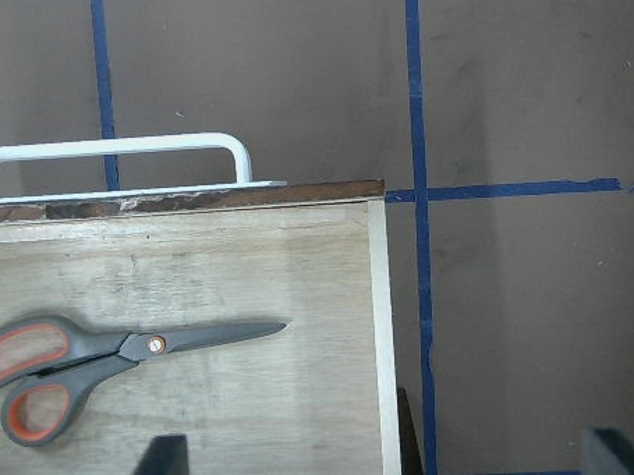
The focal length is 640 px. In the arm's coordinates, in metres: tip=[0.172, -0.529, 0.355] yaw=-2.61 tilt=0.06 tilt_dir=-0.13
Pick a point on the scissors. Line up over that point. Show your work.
Scissors: pixel (59, 361)
Where the gripper would land: (373, 291)
Error right in the image ≈ -0.192 m
Error up in the image ≈ -0.047 m
Image right, in the arm's axes = (cos(yaw), sin(yaw)) = (cos(-2.61), sin(-2.61)) = (-0.862, -0.507)
Image up, in the arm's axes = (-sin(yaw), cos(yaw)) = (0.507, -0.862)
Move = error right × image right + error up × image up = -0.192 × (-0.862, -0.507) + (-0.047) × (0.507, -0.862) = (0.142, 0.138) m
Goal = tip + move = (0.172, -0.529) + (0.142, 0.138) = (0.314, -0.391) m
Length of the move = √(0.142² + 0.138²) = 0.198 m
Lined up already (within 0.02 m)? 0.198 ≥ 0.02, so no
